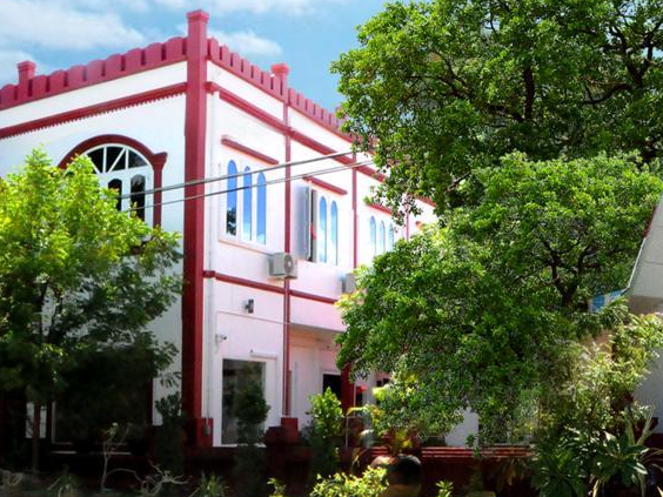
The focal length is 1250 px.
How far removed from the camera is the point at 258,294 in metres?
25.3

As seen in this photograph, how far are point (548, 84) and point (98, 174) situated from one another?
8875 millimetres

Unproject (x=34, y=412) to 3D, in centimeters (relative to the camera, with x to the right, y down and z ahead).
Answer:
(-510, 282, 2218)

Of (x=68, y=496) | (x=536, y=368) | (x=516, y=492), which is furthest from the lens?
(x=68, y=496)

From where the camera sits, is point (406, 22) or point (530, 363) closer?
point (530, 363)

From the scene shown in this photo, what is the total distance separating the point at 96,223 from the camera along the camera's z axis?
2106 centimetres

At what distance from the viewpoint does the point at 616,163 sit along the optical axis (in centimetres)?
1718

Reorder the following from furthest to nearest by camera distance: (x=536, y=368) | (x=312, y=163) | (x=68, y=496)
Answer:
1. (x=312, y=163)
2. (x=68, y=496)
3. (x=536, y=368)

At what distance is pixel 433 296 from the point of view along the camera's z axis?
1578 cm

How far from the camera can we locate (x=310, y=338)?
27.9 metres

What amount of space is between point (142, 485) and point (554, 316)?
9.53 metres

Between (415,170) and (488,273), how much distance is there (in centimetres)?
861

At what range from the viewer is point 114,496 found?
21191 mm

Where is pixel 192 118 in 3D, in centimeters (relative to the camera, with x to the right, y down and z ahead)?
(-263, -248, 2382)

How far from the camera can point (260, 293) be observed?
25440mm

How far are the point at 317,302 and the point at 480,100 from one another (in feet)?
21.9

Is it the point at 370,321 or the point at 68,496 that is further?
the point at 68,496

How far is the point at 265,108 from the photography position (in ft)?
85.5

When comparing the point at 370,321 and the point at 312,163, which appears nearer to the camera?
the point at 370,321

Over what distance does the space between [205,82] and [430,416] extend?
10447 millimetres

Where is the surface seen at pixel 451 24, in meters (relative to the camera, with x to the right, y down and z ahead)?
(2.27, -4.24, 23.32)

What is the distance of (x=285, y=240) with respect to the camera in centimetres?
2632

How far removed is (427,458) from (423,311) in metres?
5.31
